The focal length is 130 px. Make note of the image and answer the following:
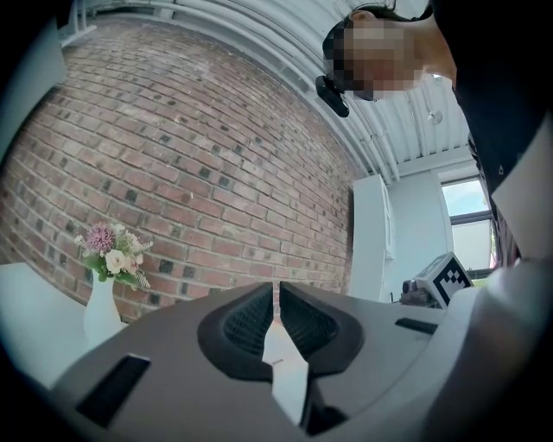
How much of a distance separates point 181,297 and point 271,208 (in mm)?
517

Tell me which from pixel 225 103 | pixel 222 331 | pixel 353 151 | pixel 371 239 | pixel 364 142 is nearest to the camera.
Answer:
pixel 222 331

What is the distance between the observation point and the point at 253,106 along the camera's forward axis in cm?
63.2

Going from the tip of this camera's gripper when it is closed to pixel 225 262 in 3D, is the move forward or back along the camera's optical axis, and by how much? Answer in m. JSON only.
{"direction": "forward", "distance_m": 0.353}

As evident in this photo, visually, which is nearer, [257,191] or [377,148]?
[257,191]

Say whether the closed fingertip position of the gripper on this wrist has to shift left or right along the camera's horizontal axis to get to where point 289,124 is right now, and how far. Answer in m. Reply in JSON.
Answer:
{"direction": "right", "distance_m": 0.092}

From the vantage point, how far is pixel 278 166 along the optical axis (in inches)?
27.06

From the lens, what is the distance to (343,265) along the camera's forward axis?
102.3 cm

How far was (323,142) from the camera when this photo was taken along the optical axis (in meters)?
1.080

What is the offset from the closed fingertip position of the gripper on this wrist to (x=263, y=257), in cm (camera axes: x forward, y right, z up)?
(45.3, -6.5, -11.4)

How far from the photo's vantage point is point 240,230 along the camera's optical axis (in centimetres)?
51.6

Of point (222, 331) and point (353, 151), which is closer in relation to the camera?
point (222, 331)

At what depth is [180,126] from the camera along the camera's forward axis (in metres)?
0.392

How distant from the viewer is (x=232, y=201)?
0.508 m

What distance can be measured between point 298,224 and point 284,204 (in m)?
0.145

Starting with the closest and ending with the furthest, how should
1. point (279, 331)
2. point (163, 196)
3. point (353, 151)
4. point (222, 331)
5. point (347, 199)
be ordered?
point (222, 331), point (163, 196), point (279, 331), point (347, 199), point (353, 151)

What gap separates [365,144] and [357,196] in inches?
35.14

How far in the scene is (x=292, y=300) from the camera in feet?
0.274

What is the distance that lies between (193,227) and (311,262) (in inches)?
25.79

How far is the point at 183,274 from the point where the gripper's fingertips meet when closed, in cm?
43.1

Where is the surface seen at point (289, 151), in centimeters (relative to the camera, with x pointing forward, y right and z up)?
(76.3, 8.8, 43.2)

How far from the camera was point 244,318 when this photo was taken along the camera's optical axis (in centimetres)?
6.7

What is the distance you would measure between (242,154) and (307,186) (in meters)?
0.451

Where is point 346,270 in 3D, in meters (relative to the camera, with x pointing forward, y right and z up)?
(1.049, 0.630, -0.457)

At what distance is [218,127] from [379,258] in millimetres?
1297

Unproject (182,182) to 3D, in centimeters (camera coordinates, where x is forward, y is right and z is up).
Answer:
(39.8, -33.1, 13.3)

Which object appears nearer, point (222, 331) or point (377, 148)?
point (222, 331)
